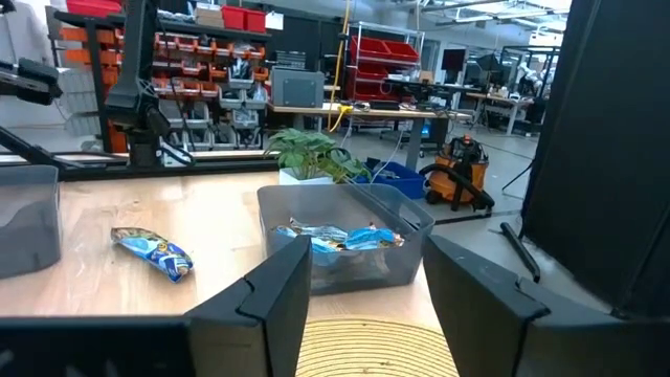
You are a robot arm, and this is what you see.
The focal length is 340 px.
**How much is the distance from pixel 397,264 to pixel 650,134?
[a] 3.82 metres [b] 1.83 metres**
b

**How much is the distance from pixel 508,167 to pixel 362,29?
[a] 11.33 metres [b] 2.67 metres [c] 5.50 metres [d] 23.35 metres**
b

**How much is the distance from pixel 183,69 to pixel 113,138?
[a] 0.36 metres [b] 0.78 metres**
b

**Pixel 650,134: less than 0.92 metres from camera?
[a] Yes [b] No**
b

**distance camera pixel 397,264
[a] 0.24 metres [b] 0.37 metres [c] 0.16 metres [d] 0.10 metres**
b

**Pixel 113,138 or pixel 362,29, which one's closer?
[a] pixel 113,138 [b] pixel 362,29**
a

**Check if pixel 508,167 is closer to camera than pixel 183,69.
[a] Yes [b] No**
b

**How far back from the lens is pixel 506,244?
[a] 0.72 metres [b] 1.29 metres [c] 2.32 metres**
c

